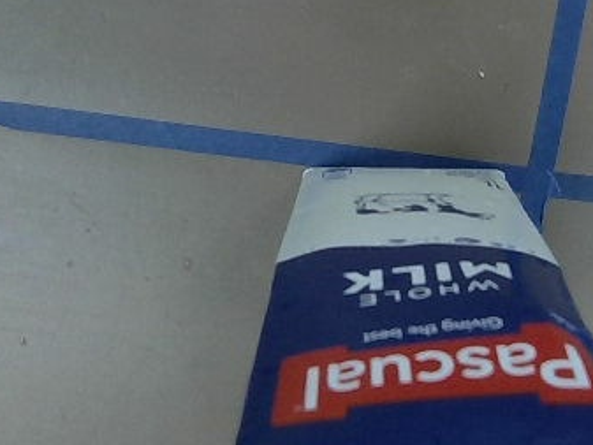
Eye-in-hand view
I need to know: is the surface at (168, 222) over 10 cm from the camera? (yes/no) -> Yes
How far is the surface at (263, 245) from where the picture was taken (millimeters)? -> 313 mm
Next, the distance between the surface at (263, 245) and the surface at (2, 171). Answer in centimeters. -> 10.0 cm
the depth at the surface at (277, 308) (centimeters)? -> 17.8 cm
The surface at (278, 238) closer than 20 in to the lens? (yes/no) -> Yes
